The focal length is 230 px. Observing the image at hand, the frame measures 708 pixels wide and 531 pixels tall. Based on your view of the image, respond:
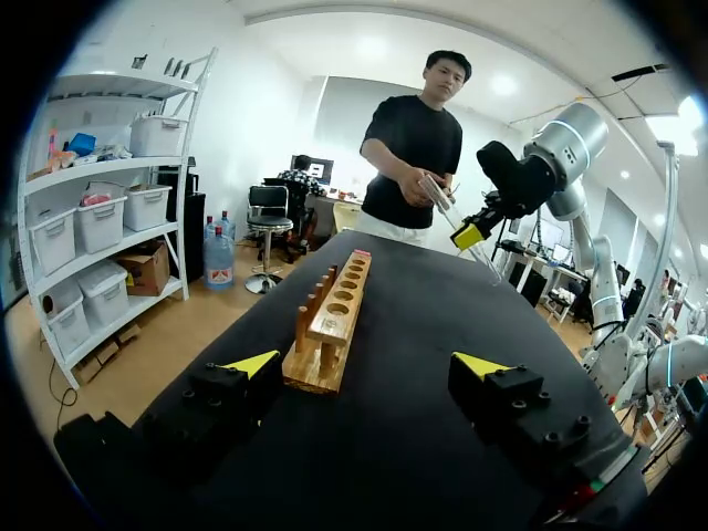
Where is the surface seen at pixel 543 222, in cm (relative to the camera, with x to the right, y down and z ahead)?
(223.3, -59.1, 224.4)

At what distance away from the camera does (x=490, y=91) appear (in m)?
1.834

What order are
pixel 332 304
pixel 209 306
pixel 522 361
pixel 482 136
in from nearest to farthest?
pixel 332 304 → pixel 522 361 → pixel 209 306 → pixel 482 136

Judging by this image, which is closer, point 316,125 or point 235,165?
point 235,165

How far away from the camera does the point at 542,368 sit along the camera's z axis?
0.315 meters

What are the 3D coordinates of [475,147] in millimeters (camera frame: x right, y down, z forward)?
(1453, -1618, 2525)

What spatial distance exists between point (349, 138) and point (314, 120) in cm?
58.0

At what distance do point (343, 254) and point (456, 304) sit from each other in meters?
0.341

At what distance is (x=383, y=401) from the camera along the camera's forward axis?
22.8 centimetres

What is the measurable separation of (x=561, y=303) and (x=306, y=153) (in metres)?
3.690

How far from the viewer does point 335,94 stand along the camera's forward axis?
2471mm

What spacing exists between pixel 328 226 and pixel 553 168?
264.5cm

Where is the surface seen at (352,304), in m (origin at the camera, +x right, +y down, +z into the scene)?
(-0.013, 0.037, 0.246)

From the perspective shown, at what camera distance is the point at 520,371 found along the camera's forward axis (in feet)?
0.236

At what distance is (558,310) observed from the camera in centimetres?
250.1

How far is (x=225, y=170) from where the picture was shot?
1.898 meters

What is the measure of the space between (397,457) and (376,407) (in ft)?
0.210

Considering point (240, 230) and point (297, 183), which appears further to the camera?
point (240, 230)

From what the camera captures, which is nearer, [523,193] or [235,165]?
[523,193]

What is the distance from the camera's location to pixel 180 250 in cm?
120.9

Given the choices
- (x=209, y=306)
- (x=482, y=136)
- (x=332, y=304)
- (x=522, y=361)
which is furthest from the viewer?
(x=482, y=136)

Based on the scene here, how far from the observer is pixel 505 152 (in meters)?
0.239

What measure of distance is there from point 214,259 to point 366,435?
5.707ft
